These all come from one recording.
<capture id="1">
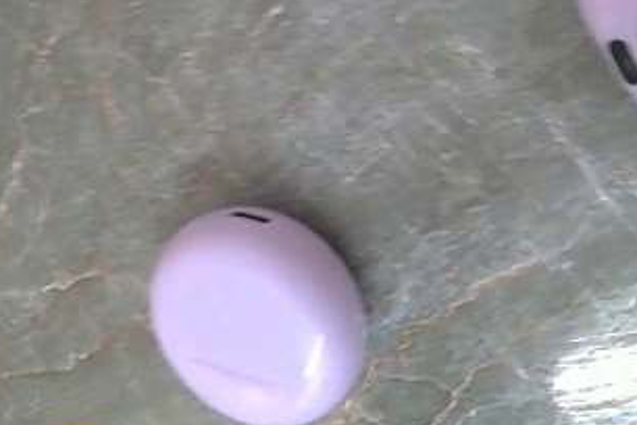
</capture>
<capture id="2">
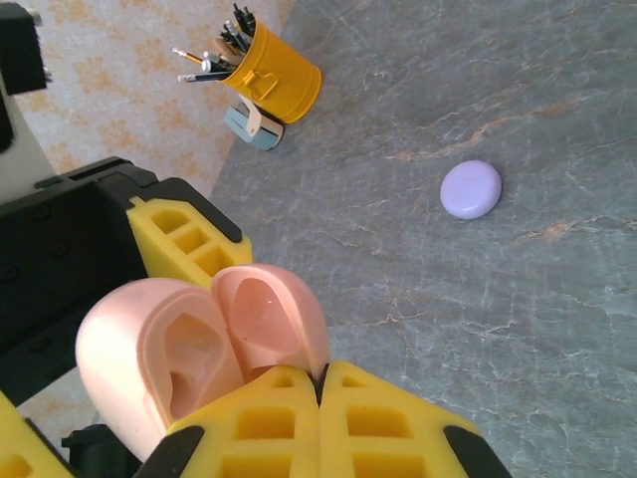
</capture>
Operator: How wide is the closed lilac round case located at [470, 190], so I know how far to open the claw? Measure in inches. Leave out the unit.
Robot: 1.9
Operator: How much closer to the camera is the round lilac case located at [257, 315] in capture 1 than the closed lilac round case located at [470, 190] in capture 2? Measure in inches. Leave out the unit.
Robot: 5.9
